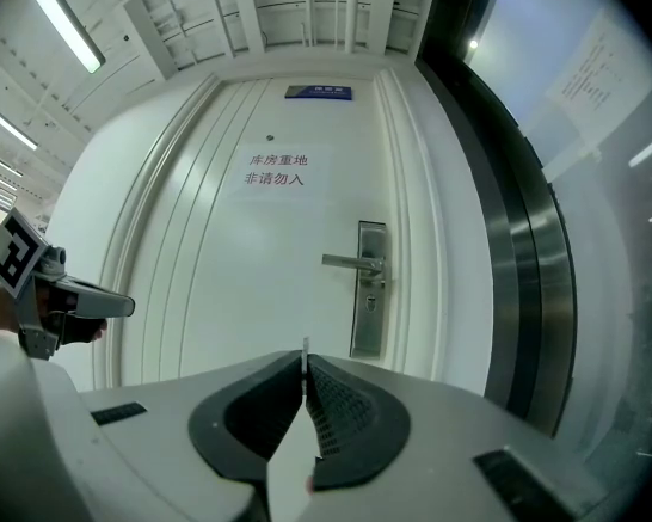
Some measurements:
Camera distance of the lever handle seen at <352, 262>? Round it.
Answer:
15 in.
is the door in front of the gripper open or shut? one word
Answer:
shut
depth of the surface at <174, 194>
Round it.
Answer:
19 in.
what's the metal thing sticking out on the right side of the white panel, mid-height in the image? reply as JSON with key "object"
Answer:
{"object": "door handle"}
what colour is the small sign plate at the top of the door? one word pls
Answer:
Blue
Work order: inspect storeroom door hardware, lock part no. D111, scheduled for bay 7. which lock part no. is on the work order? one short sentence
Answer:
The lock part number is D111.
